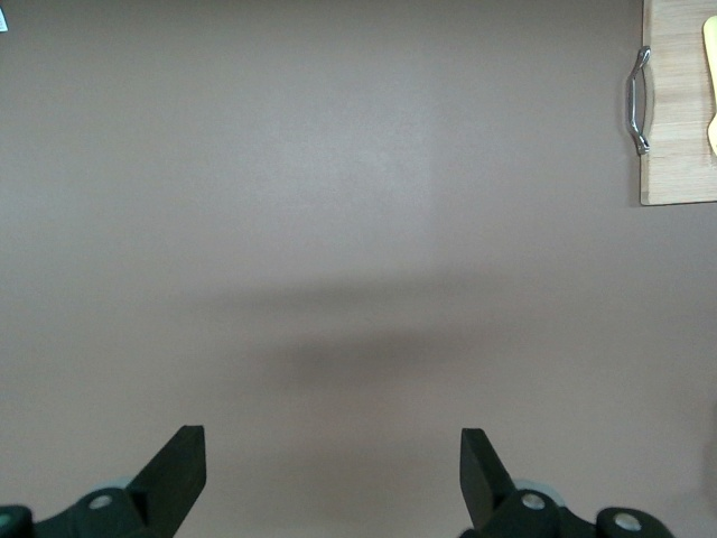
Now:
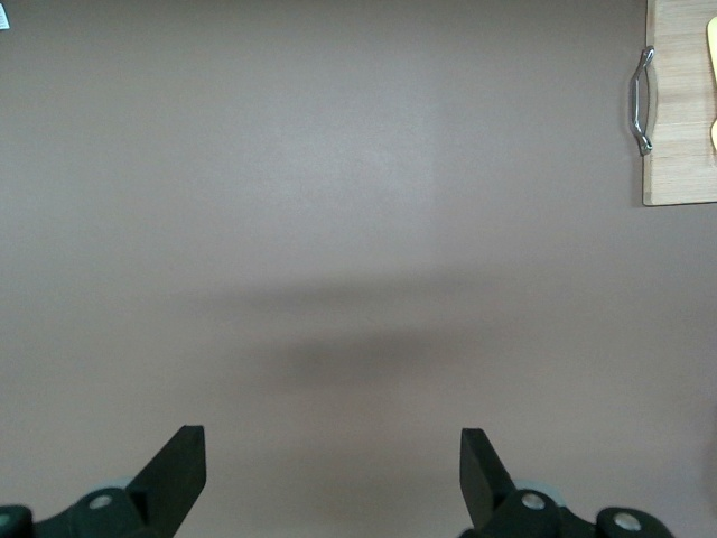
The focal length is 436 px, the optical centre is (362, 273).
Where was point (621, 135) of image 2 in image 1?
[618, 134]
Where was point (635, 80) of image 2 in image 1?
[632, 80]
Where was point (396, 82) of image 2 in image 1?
[393, 83]
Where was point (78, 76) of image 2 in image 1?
[78, 79]
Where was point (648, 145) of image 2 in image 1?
[645, 144]
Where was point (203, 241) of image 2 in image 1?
[202, 242]
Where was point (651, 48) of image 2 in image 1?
[647, 48]
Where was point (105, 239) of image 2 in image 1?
[105, 240]
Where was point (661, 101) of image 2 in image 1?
[658, 101]
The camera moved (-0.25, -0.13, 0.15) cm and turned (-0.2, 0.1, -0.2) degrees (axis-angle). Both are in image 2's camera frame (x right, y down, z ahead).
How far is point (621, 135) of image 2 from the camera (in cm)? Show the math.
Same point in image 1: (618, 134)
Lens distortion: small
Without the rotation = (618, 134) rotated by (0.2, -0.1, 0.2) degrees = (618, 133)
Parallax in x = 618 - 621 = -3 px, too small to triangulate
Estimated depth ≈ 50.6 cm
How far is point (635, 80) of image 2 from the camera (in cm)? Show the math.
Same point in image 1: (632, 80)
Lens distortion: small
Without the rotation = (632, 80) rotated by (0.2, -0.1, 0.2) degrees = (632, 79)
Parallax in x = 632 - 635 = -3 px, too small to triangulate
Estimated depth ≈ 49.6 cm
